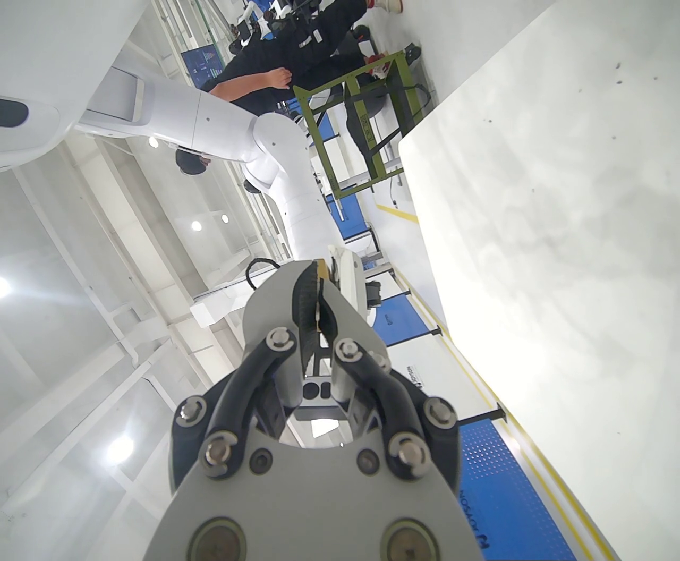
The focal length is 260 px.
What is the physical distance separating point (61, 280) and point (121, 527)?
249.6cm

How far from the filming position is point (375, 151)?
5.199 ft

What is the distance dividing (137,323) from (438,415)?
13.124 feet

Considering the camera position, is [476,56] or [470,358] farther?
[476,56]

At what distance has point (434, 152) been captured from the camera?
17.23 inches

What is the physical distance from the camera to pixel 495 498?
1.686 metres

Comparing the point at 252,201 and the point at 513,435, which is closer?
the point at 513,435

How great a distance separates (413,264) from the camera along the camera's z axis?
12.887 feet

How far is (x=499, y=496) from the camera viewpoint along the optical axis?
5.531 ft

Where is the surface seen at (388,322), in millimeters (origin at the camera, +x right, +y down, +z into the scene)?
(1106, 640, 4220)

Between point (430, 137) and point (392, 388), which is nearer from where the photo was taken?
point (392, 388)

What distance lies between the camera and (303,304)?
11.2cm

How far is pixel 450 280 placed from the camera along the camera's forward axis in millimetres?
601

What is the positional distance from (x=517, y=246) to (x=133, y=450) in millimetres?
3688

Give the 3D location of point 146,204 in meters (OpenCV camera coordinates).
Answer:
(-2.666, -1.210, 3.771)

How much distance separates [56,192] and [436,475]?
4.101 meters

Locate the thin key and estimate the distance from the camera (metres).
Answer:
[317, 312], 0.118 metres

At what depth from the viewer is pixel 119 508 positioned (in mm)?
2226
